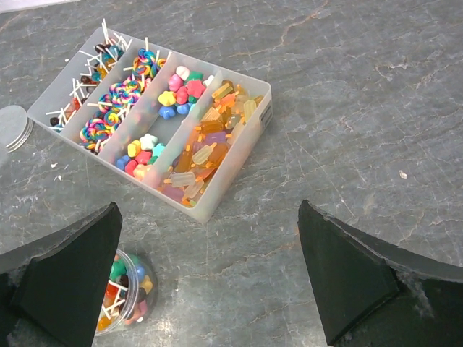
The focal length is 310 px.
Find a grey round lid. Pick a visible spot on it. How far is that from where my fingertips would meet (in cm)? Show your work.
Where the fingertips would meet: at (208, 209), depth ≈ 15.0 cm
Grey round lid: at (7, 129), depth ≈ 48.5 cm
Ahead = object depth - fingertip depth = 48.5 - 15.0 = 33.5 cm
Right of the fingertips ≈ -31.8 cm
Down from the fingertips ≈ -8.7 cm
Distance = √(ahead² + right² + down²) = √(33.5² + (-31.8)² + (-8.7)²) = 47.0 cm
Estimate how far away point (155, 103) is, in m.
0.418
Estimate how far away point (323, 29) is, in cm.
44.1
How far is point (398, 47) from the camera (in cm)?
40.2
